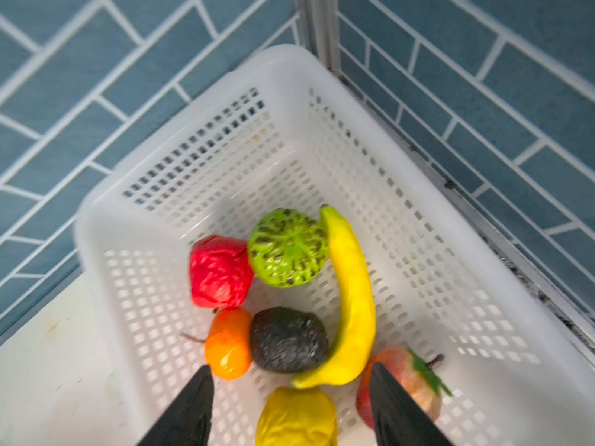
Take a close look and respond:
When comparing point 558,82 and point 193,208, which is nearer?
point 558,82

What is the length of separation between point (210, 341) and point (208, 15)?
27.5cm

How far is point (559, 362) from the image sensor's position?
5.81 inches

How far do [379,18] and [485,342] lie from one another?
28.8 cm

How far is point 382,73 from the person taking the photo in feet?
0.988

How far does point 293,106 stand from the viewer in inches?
10.79

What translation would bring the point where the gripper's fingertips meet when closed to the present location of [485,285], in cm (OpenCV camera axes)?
(12.5, -1.6, 7.3)

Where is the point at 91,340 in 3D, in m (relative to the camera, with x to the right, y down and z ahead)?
(-0.285, 0.152, 0.326)

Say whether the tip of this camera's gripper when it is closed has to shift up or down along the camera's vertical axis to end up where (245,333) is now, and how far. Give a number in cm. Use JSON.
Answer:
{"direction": "down", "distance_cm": 4.3}

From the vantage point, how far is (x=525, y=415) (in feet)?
0.618

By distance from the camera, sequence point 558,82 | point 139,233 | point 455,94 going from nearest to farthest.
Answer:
point 558,82 < point 455,94 < point 139,233

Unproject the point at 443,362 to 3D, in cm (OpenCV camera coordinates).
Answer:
(13.7, 12.3, 24.1)

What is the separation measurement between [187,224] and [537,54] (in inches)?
13.64

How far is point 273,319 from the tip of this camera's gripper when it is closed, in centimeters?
13.3

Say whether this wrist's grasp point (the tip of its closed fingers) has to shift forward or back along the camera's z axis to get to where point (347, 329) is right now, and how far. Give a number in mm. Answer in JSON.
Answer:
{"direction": "forward", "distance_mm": 132}

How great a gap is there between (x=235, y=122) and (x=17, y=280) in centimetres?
35.0

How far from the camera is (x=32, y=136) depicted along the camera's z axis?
209 millimetres

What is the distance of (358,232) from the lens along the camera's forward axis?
283mm

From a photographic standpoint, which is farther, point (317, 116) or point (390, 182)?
point (317, 116)

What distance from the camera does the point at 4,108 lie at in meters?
0.185

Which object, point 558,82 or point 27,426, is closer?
point 558,82

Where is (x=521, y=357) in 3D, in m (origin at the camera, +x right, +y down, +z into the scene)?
(0.146, 0.083, 0.171)

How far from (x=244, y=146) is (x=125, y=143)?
0.126 meters

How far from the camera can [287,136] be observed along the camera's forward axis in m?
0.307

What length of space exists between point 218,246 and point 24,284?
1.019ft

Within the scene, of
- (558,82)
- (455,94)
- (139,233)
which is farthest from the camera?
(139,233)

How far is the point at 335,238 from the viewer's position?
248 millimetres
